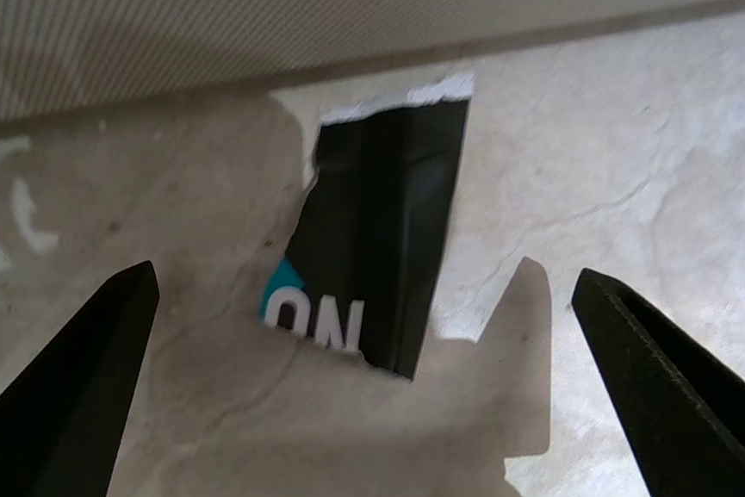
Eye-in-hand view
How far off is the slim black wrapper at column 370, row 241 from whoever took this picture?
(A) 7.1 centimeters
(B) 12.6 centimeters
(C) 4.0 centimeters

B

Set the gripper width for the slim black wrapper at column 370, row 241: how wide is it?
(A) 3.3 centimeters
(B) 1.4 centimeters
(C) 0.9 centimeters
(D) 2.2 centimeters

A

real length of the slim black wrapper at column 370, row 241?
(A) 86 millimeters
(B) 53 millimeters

B

